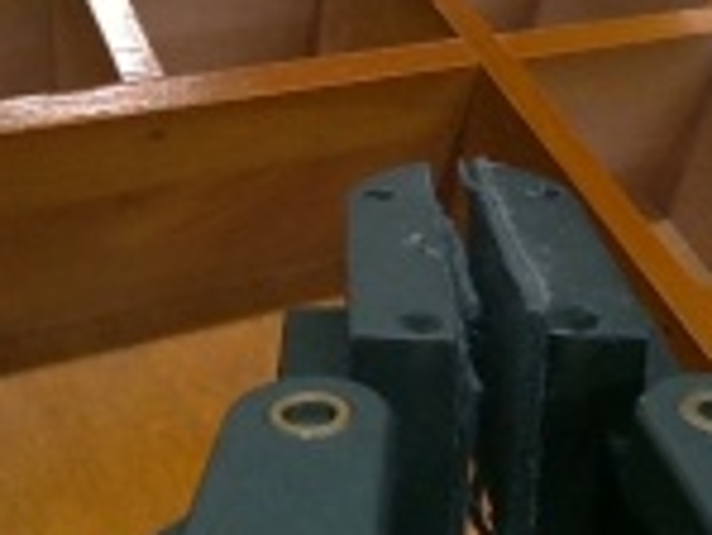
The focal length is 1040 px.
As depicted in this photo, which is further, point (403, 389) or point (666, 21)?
point (666, 21)

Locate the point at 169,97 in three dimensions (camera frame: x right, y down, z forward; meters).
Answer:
(-0.030, -0.027, 0.164)

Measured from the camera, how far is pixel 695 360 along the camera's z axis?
152 mm

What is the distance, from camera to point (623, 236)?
163 mm

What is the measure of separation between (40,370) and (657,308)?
0.105 m

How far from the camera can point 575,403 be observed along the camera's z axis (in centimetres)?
8.0

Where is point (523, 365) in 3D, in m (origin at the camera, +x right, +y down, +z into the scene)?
(0.013, 0.008, 0.082)

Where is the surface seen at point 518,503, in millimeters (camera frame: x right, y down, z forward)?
(13, 19, 86)

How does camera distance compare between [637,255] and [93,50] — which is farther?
[93,50]

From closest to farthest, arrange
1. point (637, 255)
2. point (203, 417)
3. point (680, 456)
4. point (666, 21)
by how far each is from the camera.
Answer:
1. point (680, 456)
2. point (637, 255)
3. point (203, 417)
4. point (666, 21)

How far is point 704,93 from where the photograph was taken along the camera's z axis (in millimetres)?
221

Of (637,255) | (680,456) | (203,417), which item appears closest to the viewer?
(680,456)

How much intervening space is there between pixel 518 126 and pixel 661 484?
118 mm

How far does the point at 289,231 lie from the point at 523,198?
0.101 meters

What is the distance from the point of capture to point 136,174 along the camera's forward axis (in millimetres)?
170

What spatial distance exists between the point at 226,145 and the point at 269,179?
13 mm

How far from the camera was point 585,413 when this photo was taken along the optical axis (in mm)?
80

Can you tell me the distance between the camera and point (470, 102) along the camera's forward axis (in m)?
0.191

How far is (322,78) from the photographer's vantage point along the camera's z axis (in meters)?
0.175

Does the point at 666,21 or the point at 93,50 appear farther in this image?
the point at 666,21

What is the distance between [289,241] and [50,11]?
0.070m

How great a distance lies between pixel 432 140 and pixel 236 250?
1.66 inches

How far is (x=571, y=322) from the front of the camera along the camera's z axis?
8.0 centimetres
